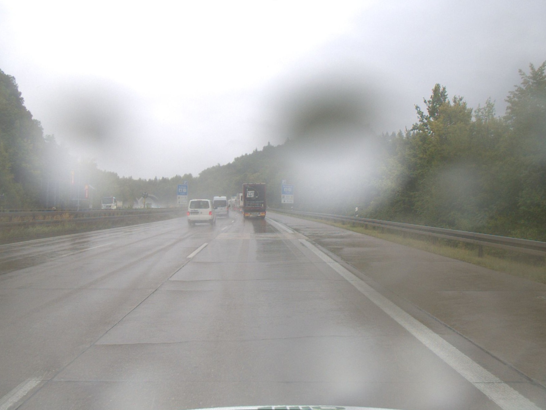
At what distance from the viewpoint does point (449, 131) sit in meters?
34.7

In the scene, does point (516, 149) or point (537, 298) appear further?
point (516, 149)

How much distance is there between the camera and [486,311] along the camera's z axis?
8.14 m

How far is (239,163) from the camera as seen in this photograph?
62.0 metres

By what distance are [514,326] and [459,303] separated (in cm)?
164

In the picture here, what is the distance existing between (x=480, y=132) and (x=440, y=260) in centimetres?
2178

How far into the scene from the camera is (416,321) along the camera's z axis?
7.30 metres

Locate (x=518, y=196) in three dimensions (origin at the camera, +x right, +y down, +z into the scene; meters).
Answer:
(10.31, -0.32, 23.11)

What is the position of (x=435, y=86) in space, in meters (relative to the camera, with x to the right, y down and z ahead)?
(11.73, -8.10, 39.60)

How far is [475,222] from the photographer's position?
81.6 feet

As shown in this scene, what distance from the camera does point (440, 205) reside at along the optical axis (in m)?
30.5

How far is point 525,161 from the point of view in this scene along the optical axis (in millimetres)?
21673

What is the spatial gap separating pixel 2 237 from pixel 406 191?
2591 cm

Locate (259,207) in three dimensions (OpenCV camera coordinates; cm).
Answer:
(-151, 29, 6221)

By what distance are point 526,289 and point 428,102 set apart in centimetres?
3182

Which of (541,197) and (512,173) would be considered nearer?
(541,197)

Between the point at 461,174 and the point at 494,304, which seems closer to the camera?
the point at 494,304

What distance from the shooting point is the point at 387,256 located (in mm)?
16212

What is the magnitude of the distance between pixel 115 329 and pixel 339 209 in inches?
2319

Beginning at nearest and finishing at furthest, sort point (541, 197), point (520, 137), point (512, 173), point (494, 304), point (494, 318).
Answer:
point (494, 318), point (494, 304), point (541, 197), point (520, 137), point (512, 173)

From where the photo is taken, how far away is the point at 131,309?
8.10m

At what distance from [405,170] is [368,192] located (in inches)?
421

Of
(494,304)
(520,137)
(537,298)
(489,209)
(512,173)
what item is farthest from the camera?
(489,209)
